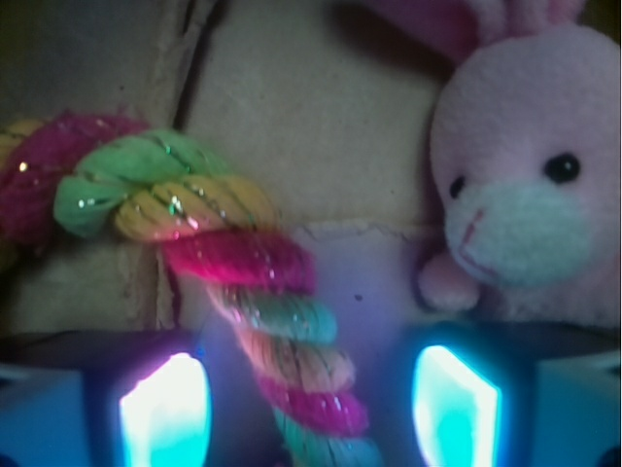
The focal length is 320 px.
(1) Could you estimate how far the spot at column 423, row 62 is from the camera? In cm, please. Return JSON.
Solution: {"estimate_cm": 9}
